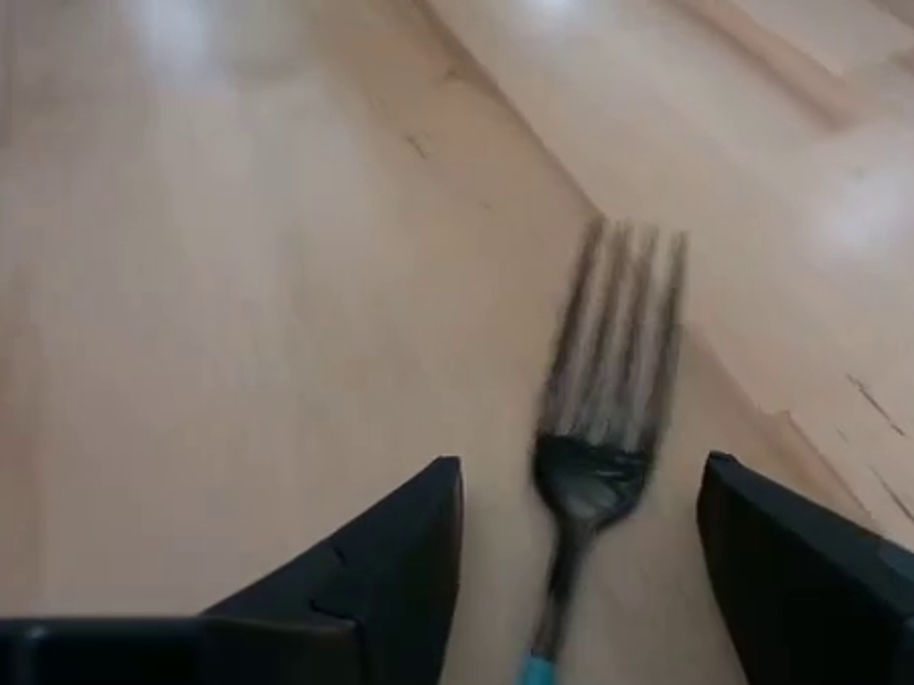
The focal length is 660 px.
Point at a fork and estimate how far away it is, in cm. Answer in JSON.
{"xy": [596, 386], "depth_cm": 12.5}
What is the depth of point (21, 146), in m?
0.179
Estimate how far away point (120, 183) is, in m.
0.168
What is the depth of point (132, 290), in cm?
14.4
